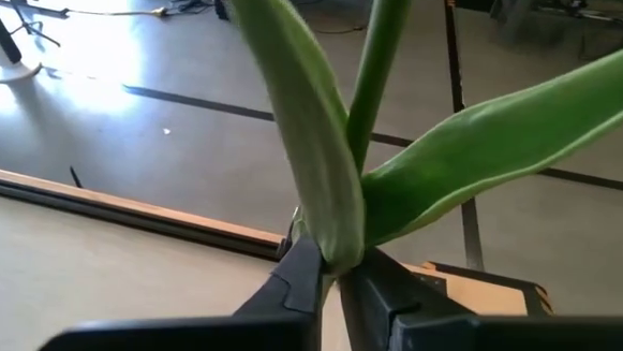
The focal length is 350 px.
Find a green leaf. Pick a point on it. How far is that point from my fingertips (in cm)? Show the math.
Where the fingertips would meet: pixel (339, 244), depth ~ 10.9 cm
Green leaf: pixel (309, 106), depth ~ 7.9 cm
Ahead = object depth - fingertip depth = 7.9 - 10.9 = -3.0 cm
Right of the fingertips ~ -1.0 cm
Down from the fingertips ~ -3.6 cm
Straight-line distance = sqrt(ahead**2 + right**2 + down**2) = sqrt((-3.0)**2 + (-1.0)**2 + (-3.6)**2) = 4.8 cm
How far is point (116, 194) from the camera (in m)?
1.585
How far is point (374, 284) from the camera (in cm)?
7.0
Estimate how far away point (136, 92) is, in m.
2.095
